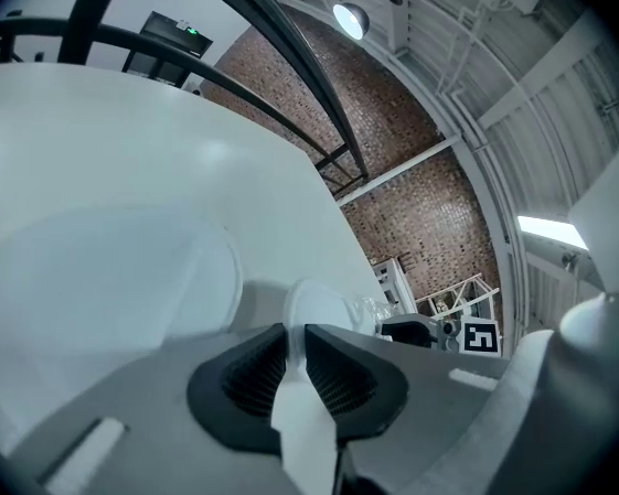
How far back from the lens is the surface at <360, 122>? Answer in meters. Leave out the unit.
2.475

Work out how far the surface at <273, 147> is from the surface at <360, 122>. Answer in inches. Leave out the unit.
122.5

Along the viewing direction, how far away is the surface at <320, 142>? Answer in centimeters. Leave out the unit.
281.5

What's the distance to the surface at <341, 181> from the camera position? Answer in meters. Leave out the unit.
2.851

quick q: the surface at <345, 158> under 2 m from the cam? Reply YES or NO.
NO

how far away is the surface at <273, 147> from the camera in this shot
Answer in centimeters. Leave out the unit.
30.3

